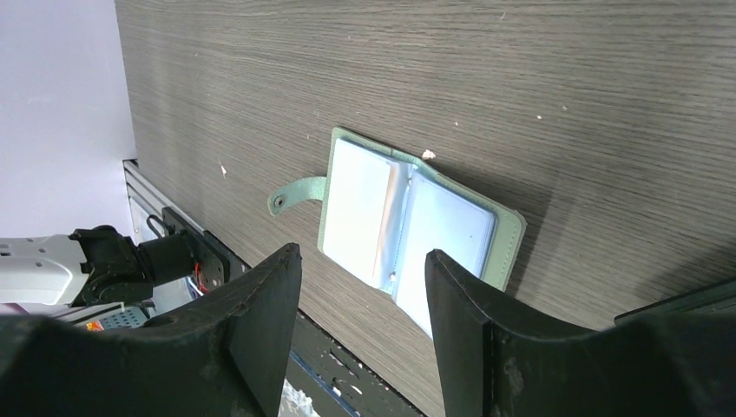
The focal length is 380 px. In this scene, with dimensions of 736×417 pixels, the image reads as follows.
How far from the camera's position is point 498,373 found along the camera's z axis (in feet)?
0.209

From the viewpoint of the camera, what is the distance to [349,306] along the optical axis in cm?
31.7

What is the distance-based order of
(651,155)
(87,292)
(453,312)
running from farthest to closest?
(87,292)
(651,155)
(453,312)

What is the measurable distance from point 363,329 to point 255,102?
22.5 centimetres

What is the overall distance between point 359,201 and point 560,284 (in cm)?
13.4

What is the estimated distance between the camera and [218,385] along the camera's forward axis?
66 mm

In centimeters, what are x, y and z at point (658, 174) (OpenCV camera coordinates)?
(11.7, -1.5, 15.1)

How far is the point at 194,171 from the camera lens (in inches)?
19.04

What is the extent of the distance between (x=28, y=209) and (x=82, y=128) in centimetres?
16.2

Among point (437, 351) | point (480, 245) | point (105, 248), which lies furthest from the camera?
point (105, 248)

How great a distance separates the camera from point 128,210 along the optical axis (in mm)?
740

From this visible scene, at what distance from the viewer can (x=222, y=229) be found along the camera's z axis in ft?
1.524

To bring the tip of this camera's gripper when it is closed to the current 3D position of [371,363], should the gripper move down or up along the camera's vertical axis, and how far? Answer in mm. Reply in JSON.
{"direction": "down", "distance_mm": 112}

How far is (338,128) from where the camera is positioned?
0.269 meters

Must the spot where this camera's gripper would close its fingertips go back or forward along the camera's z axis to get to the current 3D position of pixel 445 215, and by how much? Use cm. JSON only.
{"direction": "forward", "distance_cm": 5.8}

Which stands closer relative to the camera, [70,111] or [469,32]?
[469,32]

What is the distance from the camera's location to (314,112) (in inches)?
11.42

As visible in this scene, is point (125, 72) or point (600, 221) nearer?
point (600, 221)

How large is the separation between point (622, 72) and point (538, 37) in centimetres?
3.9

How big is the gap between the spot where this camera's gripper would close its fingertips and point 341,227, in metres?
0.133

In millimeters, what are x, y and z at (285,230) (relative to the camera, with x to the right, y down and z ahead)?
(-82, 20, 360)

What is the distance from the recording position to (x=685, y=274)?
0.499 feet

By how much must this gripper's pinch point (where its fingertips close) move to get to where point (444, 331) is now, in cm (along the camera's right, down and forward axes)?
(2.4, 1.8, -4.3)

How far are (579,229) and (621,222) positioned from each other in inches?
0.71

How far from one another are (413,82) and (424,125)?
0.087 ft

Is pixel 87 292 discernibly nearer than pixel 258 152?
No

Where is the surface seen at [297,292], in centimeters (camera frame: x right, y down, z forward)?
(-2.7, 3.0, 13.8)
